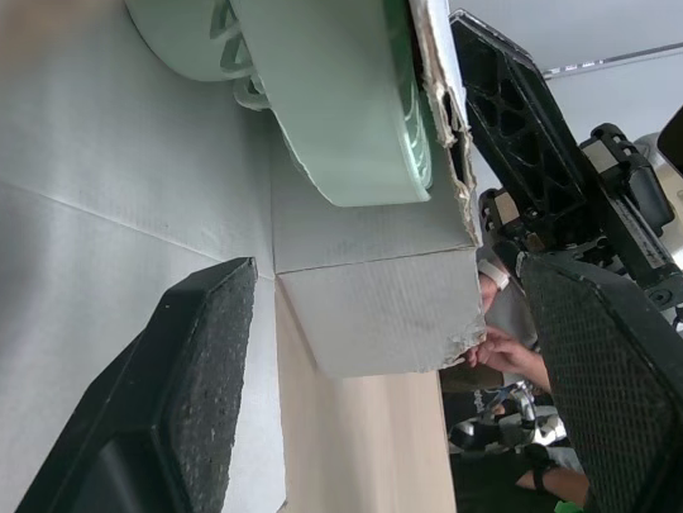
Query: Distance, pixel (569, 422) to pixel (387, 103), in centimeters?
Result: They're about 6.4 cm apart.
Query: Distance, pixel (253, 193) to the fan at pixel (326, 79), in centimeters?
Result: They're about 12.2 cm apart.
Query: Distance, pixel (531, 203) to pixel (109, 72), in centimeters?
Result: They're about 14.8 cm apart.
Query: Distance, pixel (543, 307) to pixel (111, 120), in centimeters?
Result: They're about 11.3 cm apart.
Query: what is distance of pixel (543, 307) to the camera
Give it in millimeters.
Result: 95 mm.
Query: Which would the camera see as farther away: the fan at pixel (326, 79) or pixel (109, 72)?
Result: Looks like pixel (109, 72).
